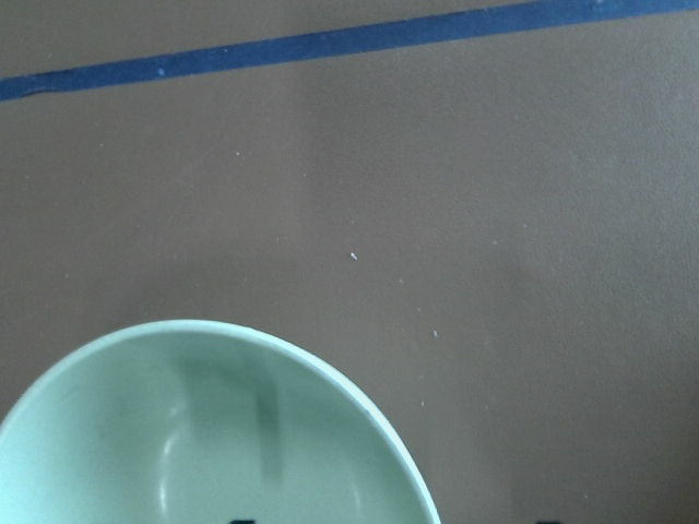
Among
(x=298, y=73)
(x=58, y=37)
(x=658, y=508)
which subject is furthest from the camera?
(x=58, y=37)

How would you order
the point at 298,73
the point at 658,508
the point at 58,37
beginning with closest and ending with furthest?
the point at 658,508 < the point at 298,73 < the point at 58,37

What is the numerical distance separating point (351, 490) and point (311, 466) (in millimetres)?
15

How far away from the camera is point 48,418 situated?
160mm

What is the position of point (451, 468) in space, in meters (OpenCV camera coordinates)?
(0.034, 0.071, 0.171)

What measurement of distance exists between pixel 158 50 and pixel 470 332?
163 millimetres

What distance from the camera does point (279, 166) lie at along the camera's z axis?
190 mm

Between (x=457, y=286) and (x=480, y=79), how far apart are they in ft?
0.242

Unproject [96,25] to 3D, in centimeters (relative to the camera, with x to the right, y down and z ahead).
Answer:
(-10.6, -9.8, 20.9)

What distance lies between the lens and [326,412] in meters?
0.176

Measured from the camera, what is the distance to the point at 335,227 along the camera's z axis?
184mm

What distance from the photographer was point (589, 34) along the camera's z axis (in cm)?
17.3

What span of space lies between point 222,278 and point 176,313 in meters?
0.023

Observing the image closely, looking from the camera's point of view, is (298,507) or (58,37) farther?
(58,37)

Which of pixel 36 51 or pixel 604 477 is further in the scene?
pixel 36 51

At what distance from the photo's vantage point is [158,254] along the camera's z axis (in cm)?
19.7

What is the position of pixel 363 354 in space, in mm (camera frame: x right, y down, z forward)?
(4, 33, 179)

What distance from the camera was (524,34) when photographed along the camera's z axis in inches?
6.95

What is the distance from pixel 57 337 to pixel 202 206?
0.080 metres

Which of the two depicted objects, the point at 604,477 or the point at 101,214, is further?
the point at 101,214

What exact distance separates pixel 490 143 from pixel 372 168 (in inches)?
1.66

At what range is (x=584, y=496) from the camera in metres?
0.163

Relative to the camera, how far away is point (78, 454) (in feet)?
0.546
